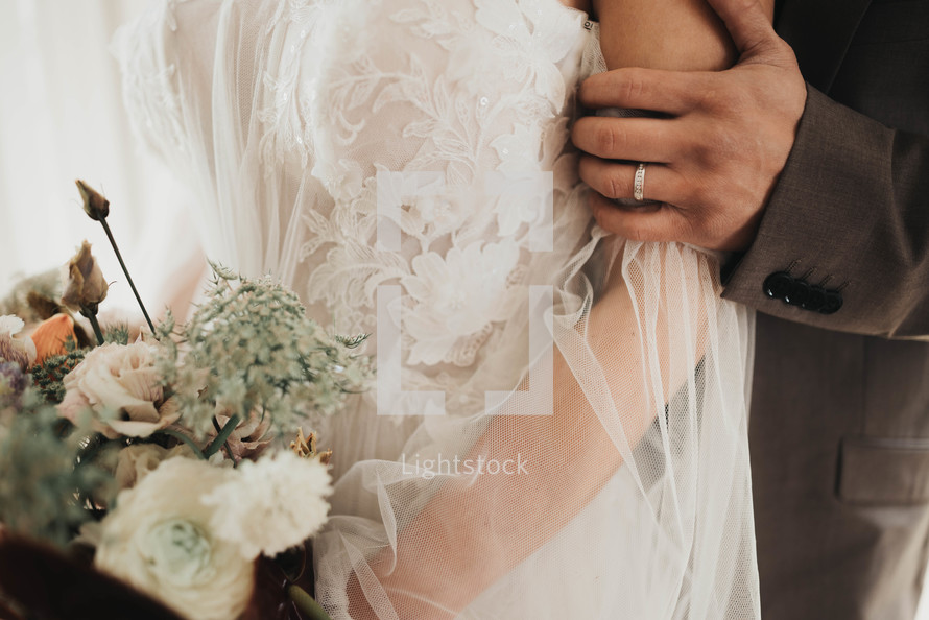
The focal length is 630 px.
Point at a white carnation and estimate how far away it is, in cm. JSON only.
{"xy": [271, 503], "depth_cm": 23.3}
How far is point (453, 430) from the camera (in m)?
0.444
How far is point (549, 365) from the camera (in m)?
0.432
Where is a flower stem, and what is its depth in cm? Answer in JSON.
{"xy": [127, 273], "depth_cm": 31.4}
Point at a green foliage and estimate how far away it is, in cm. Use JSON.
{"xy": [258, 357], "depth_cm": 25.5}
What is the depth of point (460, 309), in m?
0.443
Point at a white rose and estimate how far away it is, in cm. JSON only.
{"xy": [119, 391], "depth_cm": 27.3}
